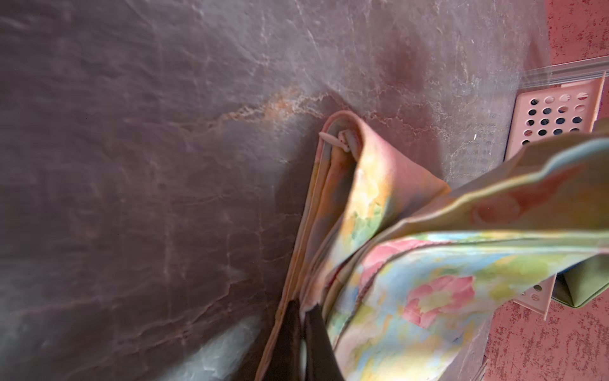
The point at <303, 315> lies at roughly 3.3 inches from the camera.
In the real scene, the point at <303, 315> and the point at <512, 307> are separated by 30.7 inches, point to point.
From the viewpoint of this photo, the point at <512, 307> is 22.4 inches away.
